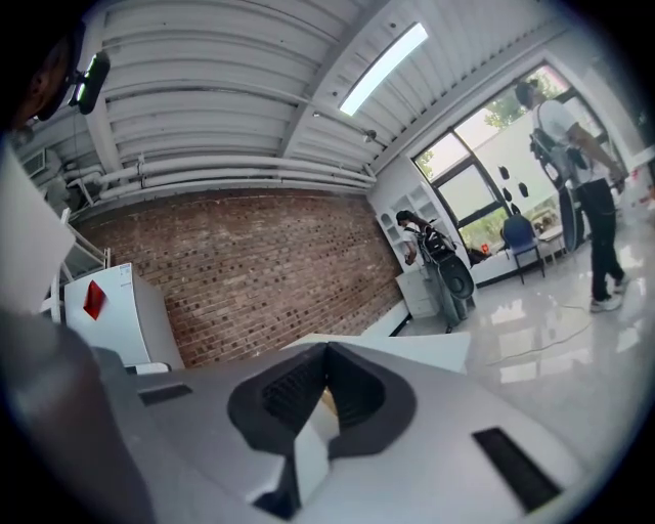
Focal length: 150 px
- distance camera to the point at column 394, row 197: 2.65 m.
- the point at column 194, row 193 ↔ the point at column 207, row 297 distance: 1.15 m.
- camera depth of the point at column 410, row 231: 1.73 m.
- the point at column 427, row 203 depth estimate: 2.05 m.
